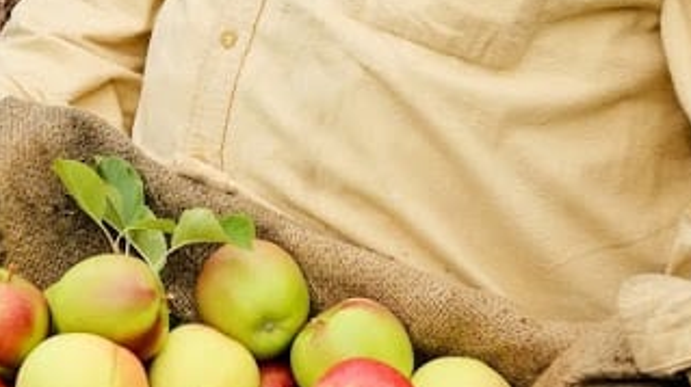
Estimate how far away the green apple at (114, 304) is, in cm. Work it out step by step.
Endpoints: (47, 304), (168, 304)
Real span ≈ 14.3 cm
Span in the image = 168 − 47 = 121 px
Focal length ≈ 2000 px
Distance = focal length × real span ÷ span in the image = 2000 × 14.3 ÷ 121 = 236.4 cm
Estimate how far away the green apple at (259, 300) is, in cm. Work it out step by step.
Endpoints: (205, 259), (303, 327)
Real span ≈ 14.4 cm
Span in the image = √((303 − 205)² + (327 − 259)²) = 119 px
Distance = focal length × real span ÷ span in the image = 2000 × 14.4 ÷ 119 = 242.0 cm
